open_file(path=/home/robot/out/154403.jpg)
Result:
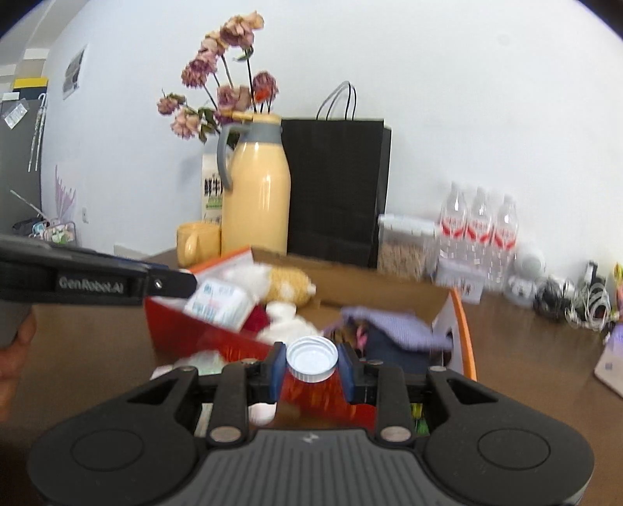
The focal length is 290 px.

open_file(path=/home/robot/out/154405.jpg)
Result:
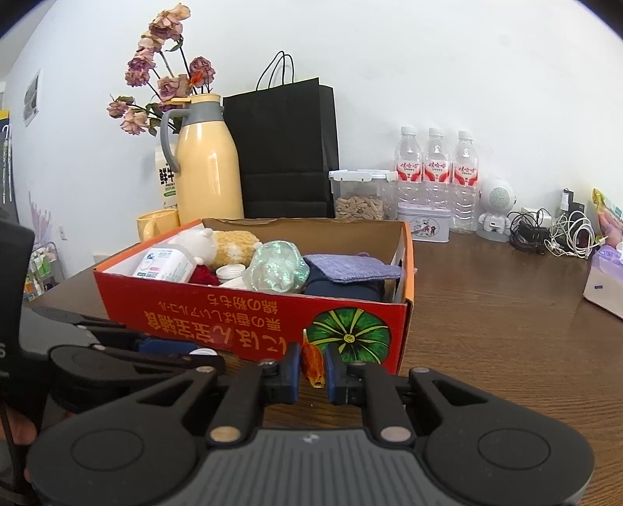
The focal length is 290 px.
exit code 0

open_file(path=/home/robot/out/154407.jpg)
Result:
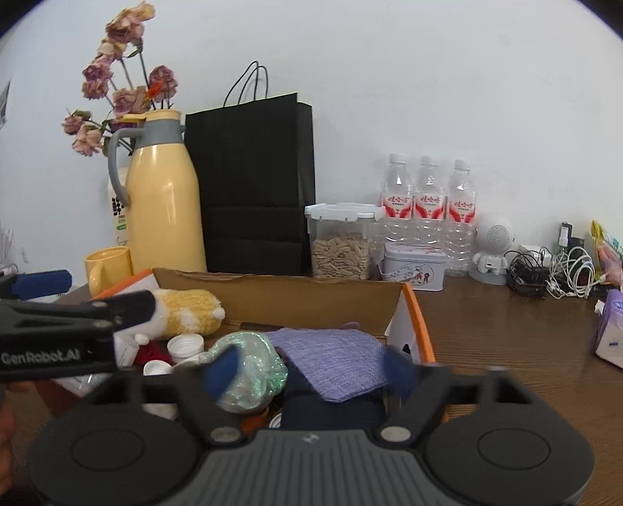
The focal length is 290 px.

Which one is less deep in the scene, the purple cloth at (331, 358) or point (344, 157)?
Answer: purple cloth at (331, 358)
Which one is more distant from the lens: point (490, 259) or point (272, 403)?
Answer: point (490, 259)
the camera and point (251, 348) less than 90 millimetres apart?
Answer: no
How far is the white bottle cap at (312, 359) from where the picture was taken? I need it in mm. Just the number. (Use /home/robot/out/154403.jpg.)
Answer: 122
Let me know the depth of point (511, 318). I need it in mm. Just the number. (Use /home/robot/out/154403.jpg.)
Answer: 454
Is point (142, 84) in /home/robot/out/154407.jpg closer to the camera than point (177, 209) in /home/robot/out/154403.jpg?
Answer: yes
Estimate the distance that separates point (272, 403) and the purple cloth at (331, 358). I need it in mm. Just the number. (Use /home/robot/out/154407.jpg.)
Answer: 54
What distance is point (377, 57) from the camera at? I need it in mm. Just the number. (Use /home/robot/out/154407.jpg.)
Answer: 445
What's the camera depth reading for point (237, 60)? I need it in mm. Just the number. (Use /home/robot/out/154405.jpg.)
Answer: 595
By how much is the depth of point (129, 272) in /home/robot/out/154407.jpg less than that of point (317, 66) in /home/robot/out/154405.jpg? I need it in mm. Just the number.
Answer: 108
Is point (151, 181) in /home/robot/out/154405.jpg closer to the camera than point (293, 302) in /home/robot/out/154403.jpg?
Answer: no
